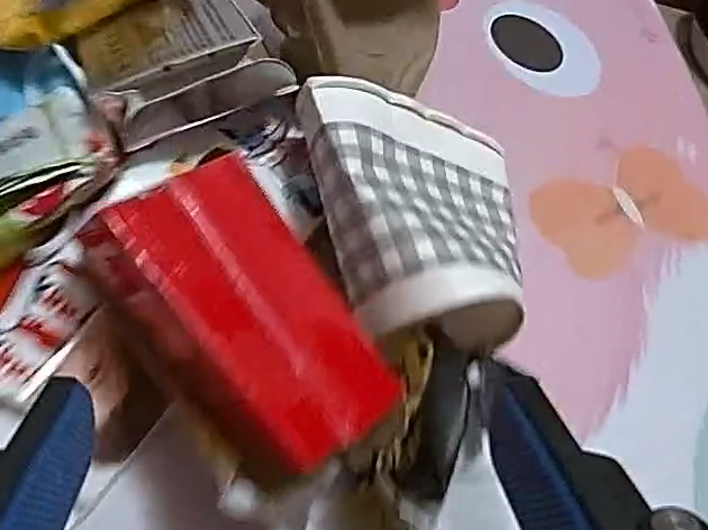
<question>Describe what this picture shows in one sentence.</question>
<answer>A gripper with dark blue fingers is over a cluttered pile of packaging, including a red box and a grey-and-white checkered cup, beside a pink surface with a cartoon design.</answer>
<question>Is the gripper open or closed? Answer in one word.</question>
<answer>Open</answer>
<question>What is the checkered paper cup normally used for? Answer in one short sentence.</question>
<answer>It is normally used for holding drinks or food.</answer>
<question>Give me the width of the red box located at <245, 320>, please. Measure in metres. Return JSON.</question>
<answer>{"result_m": 0.050}</answer>
